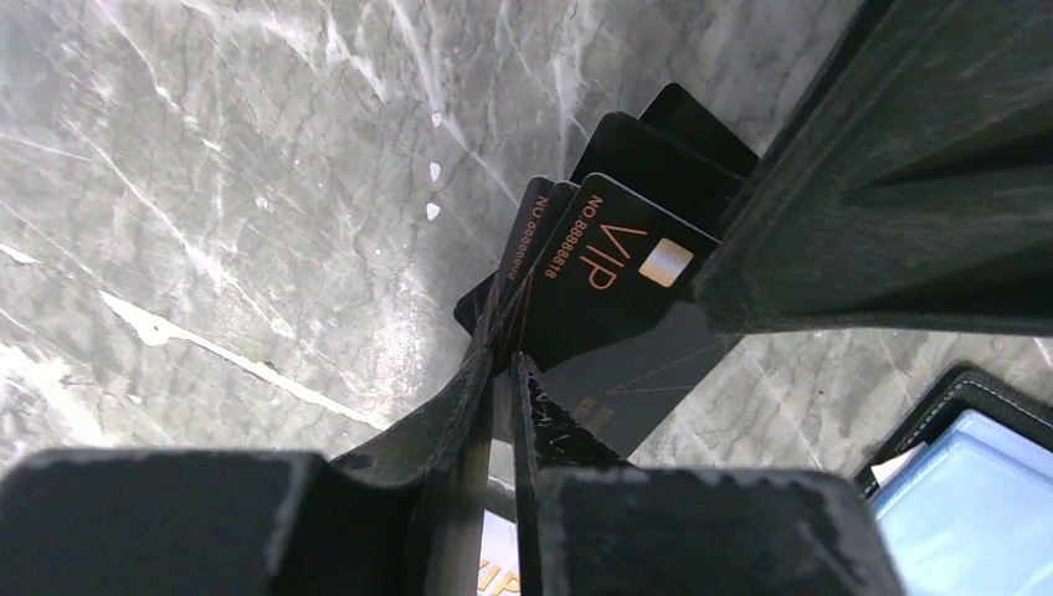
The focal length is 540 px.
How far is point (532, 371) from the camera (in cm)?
12.6
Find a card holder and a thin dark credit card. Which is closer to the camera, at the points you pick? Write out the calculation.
Card holder: at (966, 390), depth: about 16.8 cm
Thin dark credit card: at (620, 342), depth: about 14.6 cm
Compare the depths: 14.6 < 16.8
Closer: thin dark credit card
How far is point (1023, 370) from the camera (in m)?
0.17
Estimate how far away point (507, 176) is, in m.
0.14
